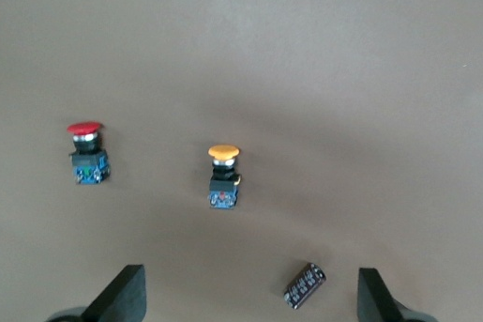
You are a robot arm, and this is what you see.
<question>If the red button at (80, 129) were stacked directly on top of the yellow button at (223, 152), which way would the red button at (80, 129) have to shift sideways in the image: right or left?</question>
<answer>right</answer>
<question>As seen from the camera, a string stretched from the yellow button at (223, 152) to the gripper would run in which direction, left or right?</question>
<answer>right</answer>
